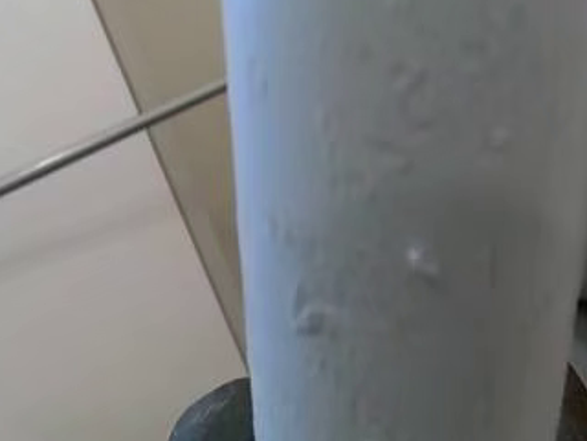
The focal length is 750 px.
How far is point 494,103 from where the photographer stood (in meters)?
0.050

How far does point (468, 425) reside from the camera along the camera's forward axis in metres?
0.059

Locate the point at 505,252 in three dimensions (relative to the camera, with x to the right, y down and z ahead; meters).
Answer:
(0.015, 0.002, 0.055)

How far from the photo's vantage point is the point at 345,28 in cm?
4.9

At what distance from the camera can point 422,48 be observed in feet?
0.160

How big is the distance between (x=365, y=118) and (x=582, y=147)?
0.016 m

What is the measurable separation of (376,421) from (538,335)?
14 millimetres

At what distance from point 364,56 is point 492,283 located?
0.063ft

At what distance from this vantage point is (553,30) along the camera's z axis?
49mm

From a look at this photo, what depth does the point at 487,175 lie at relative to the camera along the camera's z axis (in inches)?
2.05

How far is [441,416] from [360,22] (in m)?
0.031

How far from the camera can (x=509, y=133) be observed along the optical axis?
0.167ft

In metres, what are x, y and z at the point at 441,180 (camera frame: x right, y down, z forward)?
(0.010, -0.003, 0.052)

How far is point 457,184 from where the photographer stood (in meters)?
0.052

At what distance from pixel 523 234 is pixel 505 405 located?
0.015 m

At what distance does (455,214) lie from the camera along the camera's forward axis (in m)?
0.053

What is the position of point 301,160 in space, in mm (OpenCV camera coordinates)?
(1, -4, 54)
